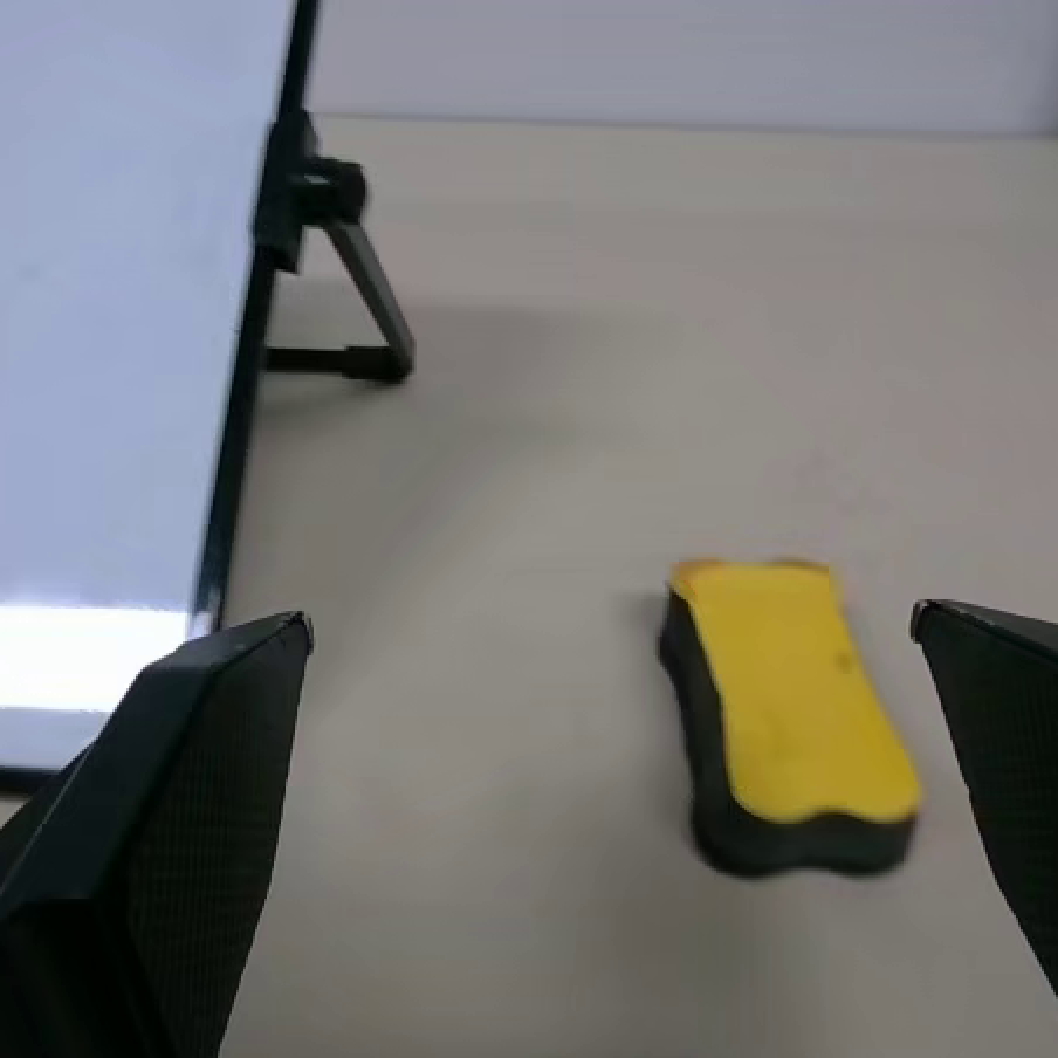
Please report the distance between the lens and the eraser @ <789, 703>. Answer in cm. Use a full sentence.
The range from the camera to the eraser @ <789, 703> is 18.4 cm.
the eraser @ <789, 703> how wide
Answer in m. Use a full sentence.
A gripper closing on the eraser @ <789, 703> needs an opening of about 0.040 m.
